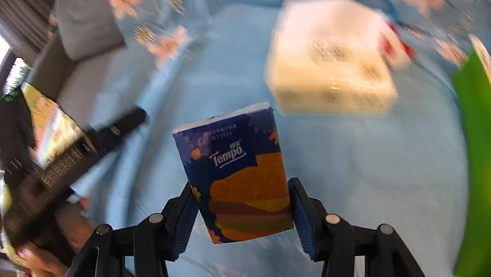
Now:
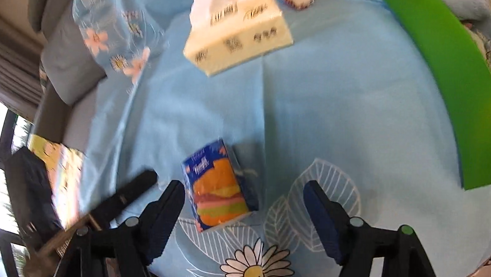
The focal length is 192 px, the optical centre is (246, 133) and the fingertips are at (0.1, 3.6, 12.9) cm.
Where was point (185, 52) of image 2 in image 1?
[270, 80]
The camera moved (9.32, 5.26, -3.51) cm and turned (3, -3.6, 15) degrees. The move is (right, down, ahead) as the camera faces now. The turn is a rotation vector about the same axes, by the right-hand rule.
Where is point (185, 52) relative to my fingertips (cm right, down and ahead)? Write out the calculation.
Match in image 1: (270, 80)
Lens distortion: too large to triangulate
Estimated depth ≈ 20.6 cm
Right of the camera ≈ -7.3 cm
Down from the camera ≈ -9.6 cm
From the fingertips = (right, down, depth) − fingertips = (-7.3, -9.6, 20.6) − (0.1, 3.6, 12.9) = (-7.4, -13.2, 7.7) cm
Between the fingers? no
